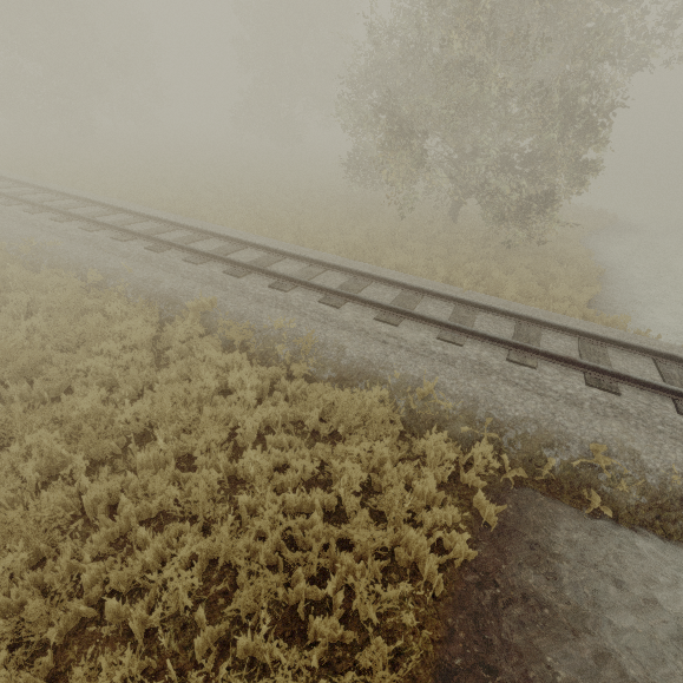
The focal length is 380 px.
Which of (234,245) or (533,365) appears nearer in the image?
(533,365)

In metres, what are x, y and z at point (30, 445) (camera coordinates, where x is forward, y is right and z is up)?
(5.08, -4.11, -1.37)

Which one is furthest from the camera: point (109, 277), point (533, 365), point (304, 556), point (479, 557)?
point (109, 277)

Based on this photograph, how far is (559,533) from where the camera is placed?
497cm

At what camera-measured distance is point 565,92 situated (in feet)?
40.5

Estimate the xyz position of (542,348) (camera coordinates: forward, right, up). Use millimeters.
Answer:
(7309, 3933, -139)

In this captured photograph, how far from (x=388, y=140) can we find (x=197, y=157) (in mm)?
22502

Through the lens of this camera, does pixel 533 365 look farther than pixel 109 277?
No

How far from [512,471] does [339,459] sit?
2691mm

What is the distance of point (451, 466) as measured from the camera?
5390 mm

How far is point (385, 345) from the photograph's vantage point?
7628 millimetres

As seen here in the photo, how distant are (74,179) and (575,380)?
71.0 ft

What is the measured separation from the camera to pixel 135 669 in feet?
10.5

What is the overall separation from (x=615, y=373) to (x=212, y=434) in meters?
7.01

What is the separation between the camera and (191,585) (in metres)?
4.02

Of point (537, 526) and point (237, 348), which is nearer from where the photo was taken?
point (537, 526)

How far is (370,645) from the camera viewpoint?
3529 mm

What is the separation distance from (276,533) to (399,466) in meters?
1.95

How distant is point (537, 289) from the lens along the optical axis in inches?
441

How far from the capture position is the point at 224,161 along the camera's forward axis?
97.7 ft

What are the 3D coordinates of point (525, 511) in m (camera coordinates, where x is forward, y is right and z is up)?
(5.21, 2.56, -2.36)

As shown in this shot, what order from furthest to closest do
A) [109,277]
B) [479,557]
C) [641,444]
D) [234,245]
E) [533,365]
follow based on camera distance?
[234,245] > [109,277] > [533,365] > [641,444] > [479,557]
